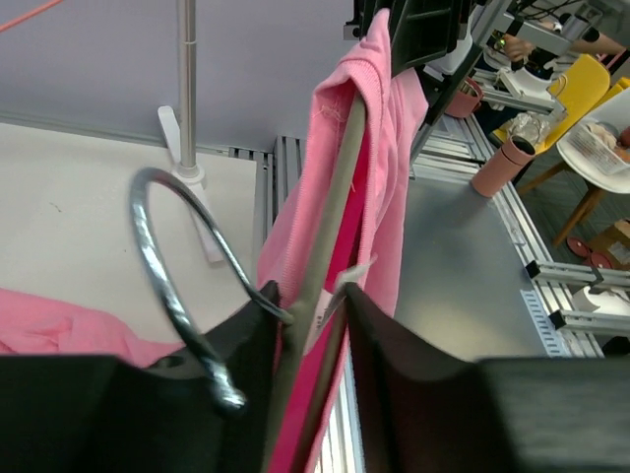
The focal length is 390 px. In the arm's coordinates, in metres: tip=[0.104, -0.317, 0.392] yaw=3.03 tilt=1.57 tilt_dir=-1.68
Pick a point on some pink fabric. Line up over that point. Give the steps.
Pink fabric: pixel (33, 330)
Going straight down, the gripper lands at: (227, 468)
Gap right in the image ~ -0.228 m
Gap up in the image ~ 0.106 m
Image right, in the arm's axes = (cos(yaw), sin(yaw)) = (cos(3.03), sin(3.03)) = (-0.994, 0.111)
Image up, in the arm's axes = (-sin(yaw), cos(yaw)) = (-0.111, -0.994)
Move = gap right * image right + gap up * image up = -0.228 * (-0.994, 0.111) + 0.106 * (-0.111, -0.994) = (0.215, -0.131) m
Goal = tip + move = (0.104, -0.317) + (0.215, -0.131) = (0.319, -0.448) m
Distance to move = sqrt(0.215**2 + (-0.131)**2) = 0.252 m
Lined up to begin with (within 0.02 m)? 0.252 >= 0.02, so no
